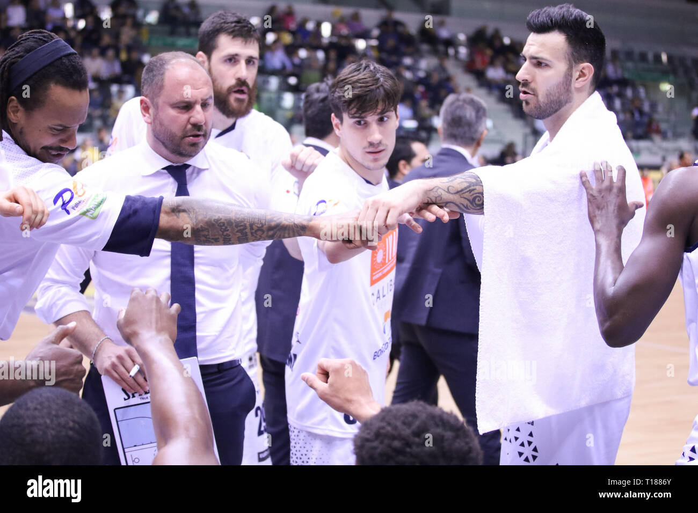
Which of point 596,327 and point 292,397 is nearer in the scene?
point 596,327

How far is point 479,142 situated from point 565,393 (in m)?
2.30

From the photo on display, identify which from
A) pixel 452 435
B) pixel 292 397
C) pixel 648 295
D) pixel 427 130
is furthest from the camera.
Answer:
pixel 427 130

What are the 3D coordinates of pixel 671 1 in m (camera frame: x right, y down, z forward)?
(9.71, -7.69, 20.81)

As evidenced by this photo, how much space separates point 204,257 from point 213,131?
1392mm

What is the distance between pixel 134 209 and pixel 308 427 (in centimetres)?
112

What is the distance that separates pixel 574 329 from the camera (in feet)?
7.00

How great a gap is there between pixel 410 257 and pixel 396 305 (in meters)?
0.27

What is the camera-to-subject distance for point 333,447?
2648 millimetres

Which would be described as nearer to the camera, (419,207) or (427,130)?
(419,207)

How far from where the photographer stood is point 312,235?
2244 mm

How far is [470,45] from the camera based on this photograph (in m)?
19.4

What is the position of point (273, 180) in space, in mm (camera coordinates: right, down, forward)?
(-400, -400, 3645)

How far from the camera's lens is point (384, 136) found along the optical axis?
8.91 feet

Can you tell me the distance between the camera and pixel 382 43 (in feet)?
57.2

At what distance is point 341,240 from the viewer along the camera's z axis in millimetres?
2301

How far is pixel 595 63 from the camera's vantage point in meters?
2.39

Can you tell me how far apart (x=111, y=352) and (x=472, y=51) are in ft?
61.1

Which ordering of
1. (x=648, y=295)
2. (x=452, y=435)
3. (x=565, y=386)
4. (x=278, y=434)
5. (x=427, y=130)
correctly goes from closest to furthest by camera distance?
(x=452, y=435) < (x=648, y=295) < (x=565, y=386) < (x=278, y=434) < (x=427, y=130)

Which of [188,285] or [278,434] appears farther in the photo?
[278,434]

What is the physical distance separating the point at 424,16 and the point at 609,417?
1873 centimetres

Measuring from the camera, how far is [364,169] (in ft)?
9.02

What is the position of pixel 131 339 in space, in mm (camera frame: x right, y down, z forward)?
(-517, 199, 1645)
